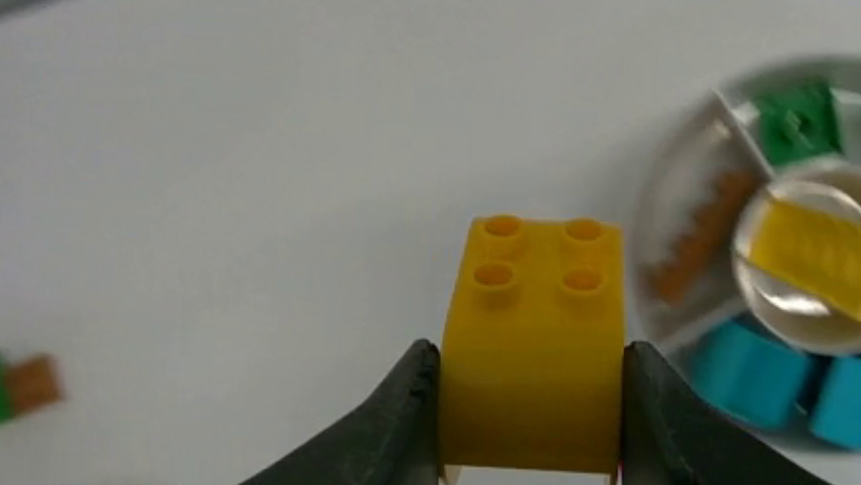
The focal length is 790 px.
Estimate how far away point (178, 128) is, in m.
0.459
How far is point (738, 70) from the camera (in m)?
0.379
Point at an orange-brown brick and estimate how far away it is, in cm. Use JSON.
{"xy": [30, 384], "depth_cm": 47.9}
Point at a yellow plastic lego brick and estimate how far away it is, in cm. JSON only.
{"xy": [533, 330], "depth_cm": 14.0}
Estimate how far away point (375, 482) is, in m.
0.081
